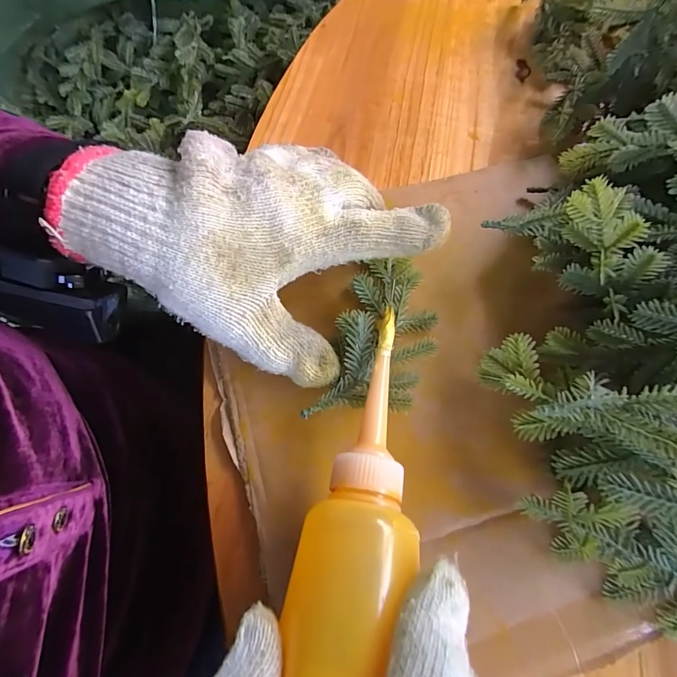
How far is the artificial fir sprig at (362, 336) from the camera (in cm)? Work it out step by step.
Edge pixels: (410, 261), (303, 417)
True size ~ 10.1 cm
Size in pixels = sqrt((410 - 303)**2 + (417 - 261)**2) = 189 px
Focal length ~ 390 px
Depth = focal length * true size / size in pixels = 390 * 10.1 / 189 = 20.8 cm
